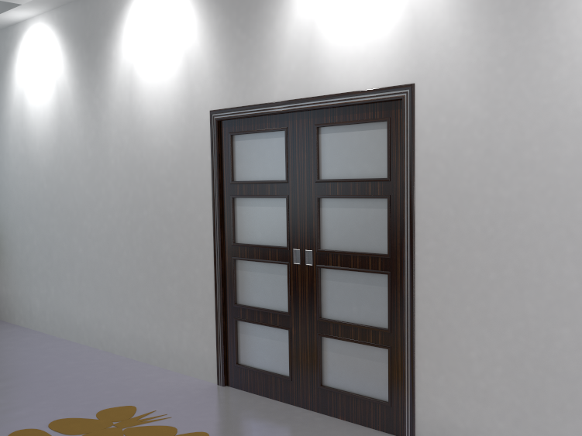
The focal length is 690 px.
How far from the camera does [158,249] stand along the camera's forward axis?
5613 mm

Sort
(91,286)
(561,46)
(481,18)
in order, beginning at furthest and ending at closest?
1. (91,286)
2. (481,18)
3. (561,46)

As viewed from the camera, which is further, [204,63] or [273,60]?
[204,63]

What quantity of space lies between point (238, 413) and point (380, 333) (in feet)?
3.73

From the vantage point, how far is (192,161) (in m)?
5.24

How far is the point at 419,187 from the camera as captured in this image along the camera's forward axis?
12.7 ft

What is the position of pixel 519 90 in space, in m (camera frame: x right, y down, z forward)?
(1.13, -0.63, 3.45)

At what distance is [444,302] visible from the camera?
3793mm

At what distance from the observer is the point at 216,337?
5142 millimetres

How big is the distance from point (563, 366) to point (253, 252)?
7.35 ft

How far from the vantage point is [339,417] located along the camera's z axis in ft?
14.4

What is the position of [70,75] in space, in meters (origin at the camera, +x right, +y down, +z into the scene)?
(-2.06, -1.33, 6.42)

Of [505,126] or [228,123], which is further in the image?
[228,123]

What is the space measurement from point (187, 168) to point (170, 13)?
3.95ft

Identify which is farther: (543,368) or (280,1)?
(280,1)

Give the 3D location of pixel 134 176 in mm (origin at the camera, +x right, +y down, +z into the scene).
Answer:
(-1321, -352, 5790)

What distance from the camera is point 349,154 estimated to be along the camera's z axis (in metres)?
4.25

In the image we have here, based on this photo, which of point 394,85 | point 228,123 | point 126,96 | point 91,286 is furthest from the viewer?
point 91,286

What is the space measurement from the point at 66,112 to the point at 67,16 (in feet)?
2.87

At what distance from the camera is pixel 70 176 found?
21.4ft

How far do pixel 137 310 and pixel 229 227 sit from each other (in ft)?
4.65

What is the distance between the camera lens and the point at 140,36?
5617 mm

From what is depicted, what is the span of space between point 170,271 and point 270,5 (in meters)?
2.21
